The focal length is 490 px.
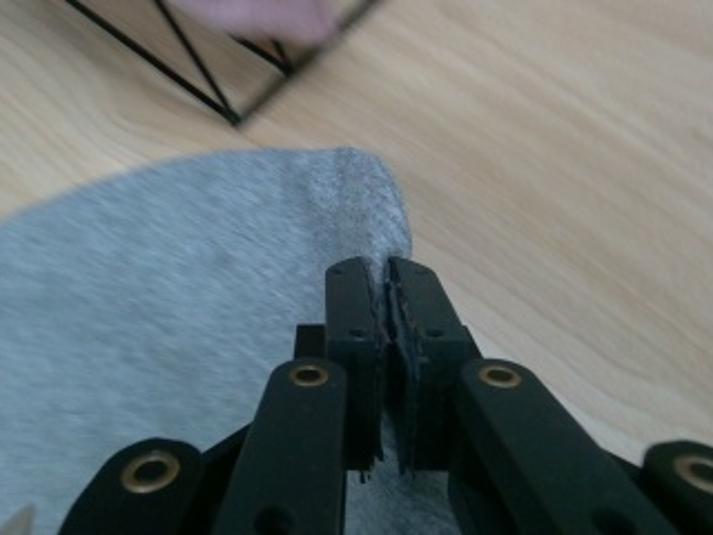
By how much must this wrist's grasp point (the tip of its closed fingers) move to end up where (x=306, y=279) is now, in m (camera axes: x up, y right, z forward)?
(0.002, -0.021, 0.052)

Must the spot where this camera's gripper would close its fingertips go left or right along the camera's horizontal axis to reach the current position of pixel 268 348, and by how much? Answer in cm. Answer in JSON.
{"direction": "left", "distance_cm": 3.3}

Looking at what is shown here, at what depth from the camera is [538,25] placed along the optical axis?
0.699ft

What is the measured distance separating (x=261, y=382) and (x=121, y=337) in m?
0.053

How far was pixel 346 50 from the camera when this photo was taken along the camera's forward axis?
0.212 m

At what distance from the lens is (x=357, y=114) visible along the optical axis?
0.653ft

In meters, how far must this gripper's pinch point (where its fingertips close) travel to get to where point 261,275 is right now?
0.067

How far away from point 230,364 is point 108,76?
148 millimetres

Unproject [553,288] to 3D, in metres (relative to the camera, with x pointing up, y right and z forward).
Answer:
(-0.007, 0.067, 0.169)

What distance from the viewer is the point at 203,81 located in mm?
209

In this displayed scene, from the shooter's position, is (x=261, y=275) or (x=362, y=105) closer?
(x=261, y=275)

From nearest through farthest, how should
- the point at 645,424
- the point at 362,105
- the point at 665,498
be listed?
the point at 665,498 < the point at 645,424 < the point at 362,105

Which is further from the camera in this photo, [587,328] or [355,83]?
[355,83]

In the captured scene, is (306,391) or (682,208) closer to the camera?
(306,391)

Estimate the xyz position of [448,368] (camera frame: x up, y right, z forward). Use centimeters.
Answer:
(-1.6, 1.4, 7.7)

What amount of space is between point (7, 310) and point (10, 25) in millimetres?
155

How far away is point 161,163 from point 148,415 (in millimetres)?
94

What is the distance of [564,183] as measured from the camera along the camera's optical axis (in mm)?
184

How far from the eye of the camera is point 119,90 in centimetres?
21.0

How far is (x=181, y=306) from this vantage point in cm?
16.7

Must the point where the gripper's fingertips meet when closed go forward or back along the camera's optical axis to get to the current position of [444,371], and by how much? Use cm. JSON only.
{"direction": "back", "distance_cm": 3.6}

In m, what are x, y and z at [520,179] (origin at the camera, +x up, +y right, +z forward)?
(0.033, 0.061, 0.185)

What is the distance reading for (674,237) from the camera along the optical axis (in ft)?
0.572

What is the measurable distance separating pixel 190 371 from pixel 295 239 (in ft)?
0.186

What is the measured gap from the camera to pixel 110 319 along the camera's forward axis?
0.545 feet

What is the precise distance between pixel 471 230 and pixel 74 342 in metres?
0.146

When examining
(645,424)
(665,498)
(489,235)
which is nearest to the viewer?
(665,498)
